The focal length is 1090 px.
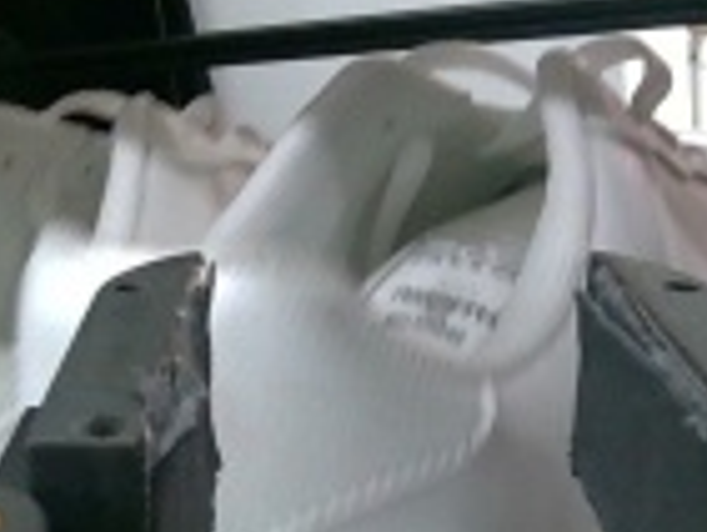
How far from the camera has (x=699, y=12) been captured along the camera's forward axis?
111.4 cm

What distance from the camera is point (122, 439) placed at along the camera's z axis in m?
0.074

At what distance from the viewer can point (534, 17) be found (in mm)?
1200

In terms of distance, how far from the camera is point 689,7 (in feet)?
3.663

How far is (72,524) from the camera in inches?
2.93

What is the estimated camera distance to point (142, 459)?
0.244 feet

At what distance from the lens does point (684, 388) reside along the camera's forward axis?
0.273 feet
